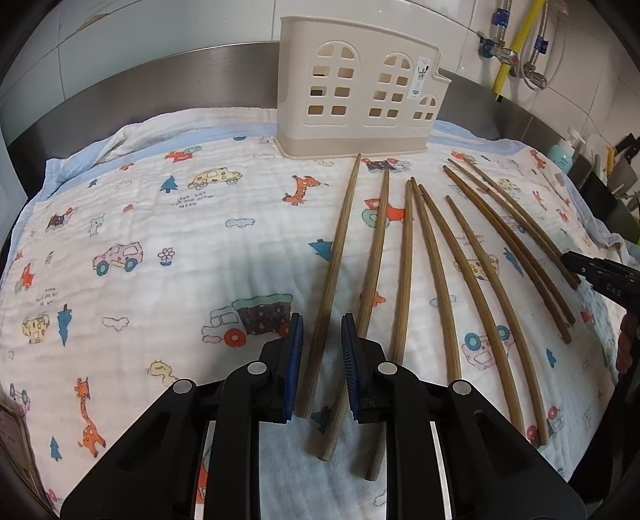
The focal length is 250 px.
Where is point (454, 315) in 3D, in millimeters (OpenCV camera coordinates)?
(86, 37, 143)

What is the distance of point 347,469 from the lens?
8.5 centimetres

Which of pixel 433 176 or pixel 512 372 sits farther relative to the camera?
pixel 433 176

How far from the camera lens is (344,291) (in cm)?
14.7

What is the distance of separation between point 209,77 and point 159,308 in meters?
0.279

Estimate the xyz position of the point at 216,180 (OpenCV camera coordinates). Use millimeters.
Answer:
(-94, -70, 197)

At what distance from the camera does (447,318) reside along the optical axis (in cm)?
13.9

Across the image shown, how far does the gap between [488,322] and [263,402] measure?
0.153 meters

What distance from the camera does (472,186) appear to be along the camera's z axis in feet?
0.825

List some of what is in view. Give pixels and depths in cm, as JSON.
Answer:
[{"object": "cream utensil holder", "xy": [360, 84], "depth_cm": 18.0}, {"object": "printed cloth", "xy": [160, 240], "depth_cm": 15.1}]

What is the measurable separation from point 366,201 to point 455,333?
12.6 centimetres

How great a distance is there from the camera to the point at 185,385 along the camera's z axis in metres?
0.062

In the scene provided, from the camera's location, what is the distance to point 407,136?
0.823ft

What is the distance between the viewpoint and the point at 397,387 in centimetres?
6.6

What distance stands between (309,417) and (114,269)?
0.532 feet

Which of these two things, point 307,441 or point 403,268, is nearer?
point 307,441

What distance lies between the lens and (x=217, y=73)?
22.1 centimetres

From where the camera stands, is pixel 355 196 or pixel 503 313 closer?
pixel 503 313
